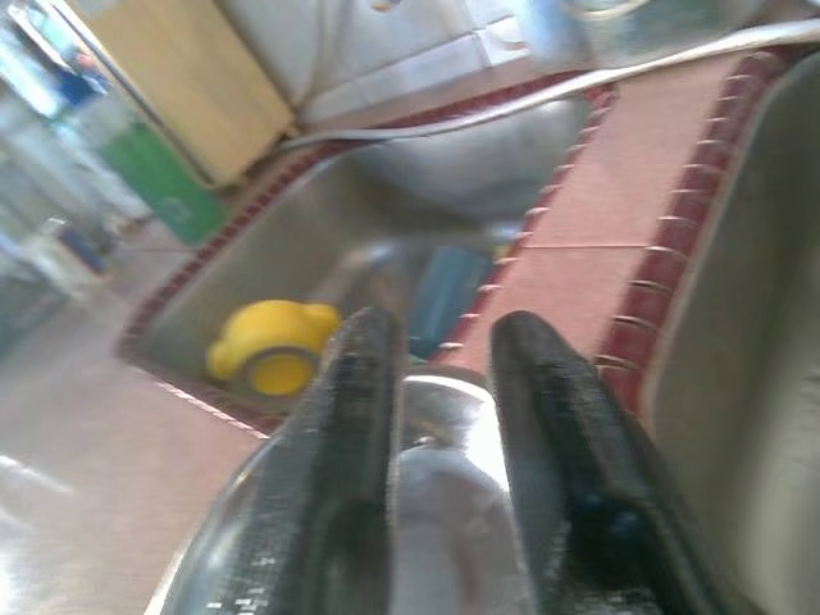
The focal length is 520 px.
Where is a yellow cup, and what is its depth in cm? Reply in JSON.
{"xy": [270, 349], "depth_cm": 49.2}
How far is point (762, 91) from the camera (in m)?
0.269
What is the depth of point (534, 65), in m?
0.447
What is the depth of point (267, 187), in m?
0.619
